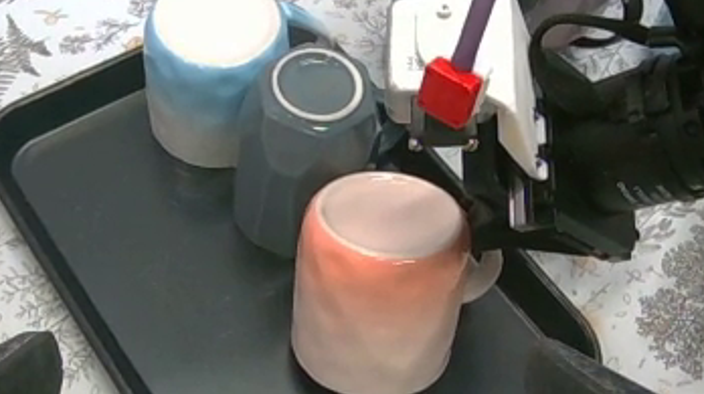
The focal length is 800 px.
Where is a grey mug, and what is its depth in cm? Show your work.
Position in the image: (298, 142)
Edges: (245, 103), (338, 177)
Apparent span = √((338 - 245)² + (177 - 103)²) = 119 px
Actual span ≈ 6.2 cm
Depth = focal length · actual span / apparent span = 800 · 6.2 / 119 = 41.7 cm
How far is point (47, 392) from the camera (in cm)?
14.5
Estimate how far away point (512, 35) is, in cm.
27.7
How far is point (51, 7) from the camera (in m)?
0.560
